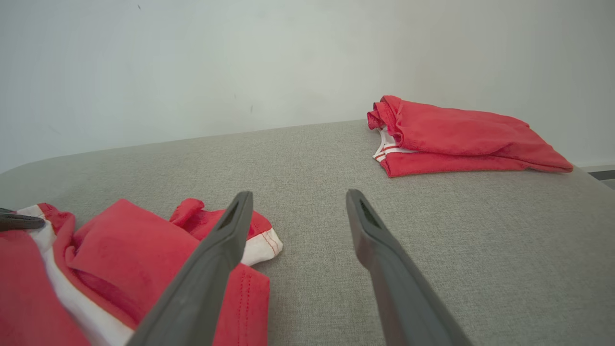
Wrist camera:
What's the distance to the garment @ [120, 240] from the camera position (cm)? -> Approximately 15.8 cm.
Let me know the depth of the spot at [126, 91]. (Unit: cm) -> Approximately 56.7 cm.
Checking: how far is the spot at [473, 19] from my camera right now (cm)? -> Approximately 48.3 cm.
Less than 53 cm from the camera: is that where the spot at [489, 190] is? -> Yes.
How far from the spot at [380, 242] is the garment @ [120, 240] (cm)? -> Approximately 17.3 cm.
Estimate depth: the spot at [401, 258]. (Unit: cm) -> Approximately 7.4 cm.
